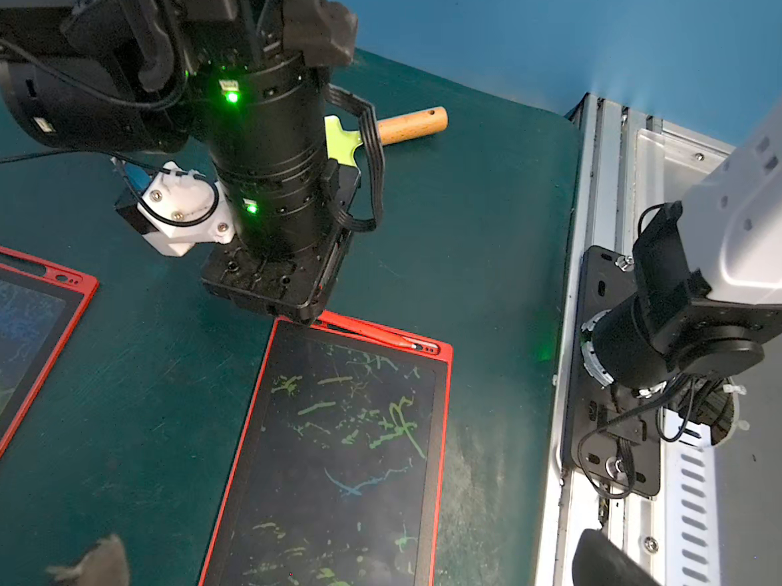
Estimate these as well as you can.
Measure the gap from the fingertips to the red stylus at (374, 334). 0.262 m.
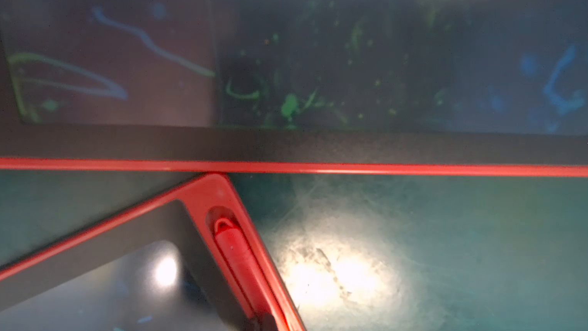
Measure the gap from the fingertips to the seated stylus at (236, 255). 0.030 m.
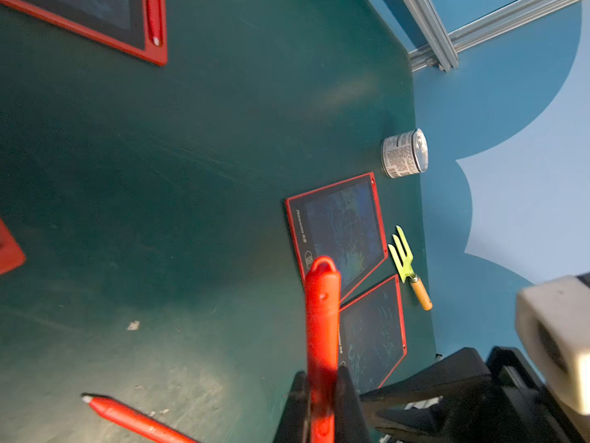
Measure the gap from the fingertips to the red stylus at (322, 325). 0.027 m.
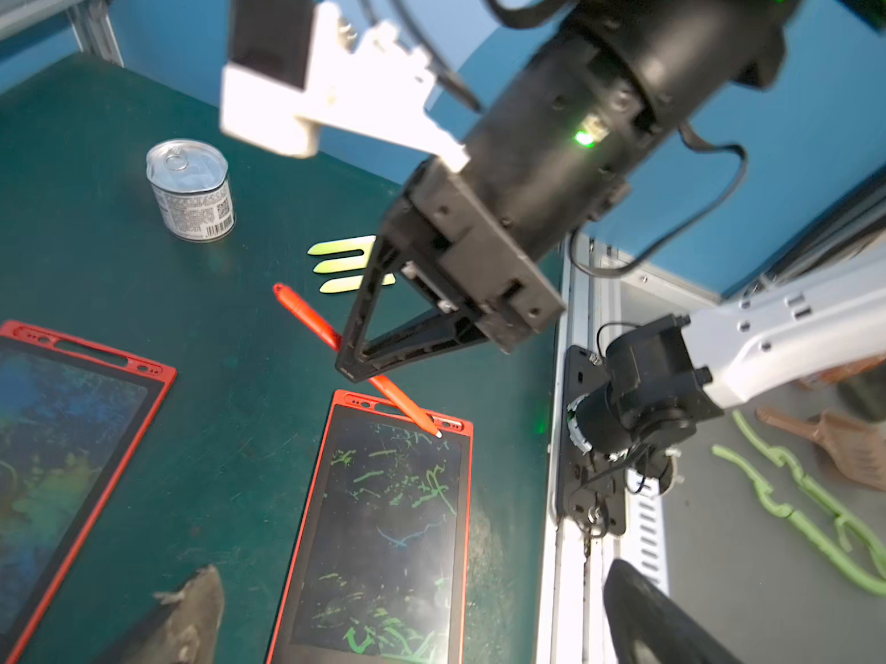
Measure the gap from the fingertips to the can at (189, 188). 0.399 m.
